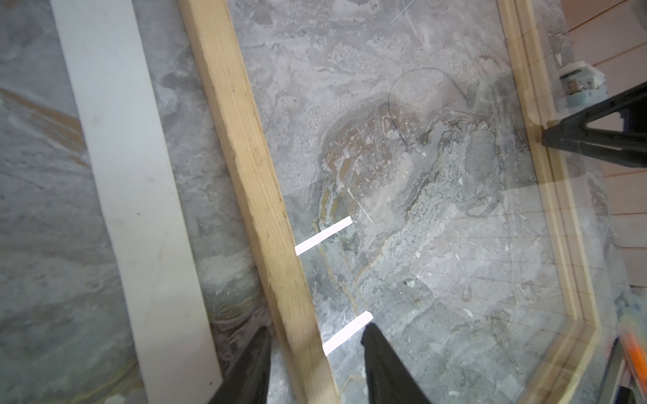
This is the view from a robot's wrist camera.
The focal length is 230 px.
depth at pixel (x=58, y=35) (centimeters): 8
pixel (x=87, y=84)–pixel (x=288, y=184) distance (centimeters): 9
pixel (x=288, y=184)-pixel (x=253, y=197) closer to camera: pixel (x=253, y=197)
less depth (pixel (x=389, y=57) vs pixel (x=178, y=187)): pixel (x=178, y=187)
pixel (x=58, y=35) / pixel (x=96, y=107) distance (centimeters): 3
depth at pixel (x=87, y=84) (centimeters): 9
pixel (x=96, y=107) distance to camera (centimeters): 9
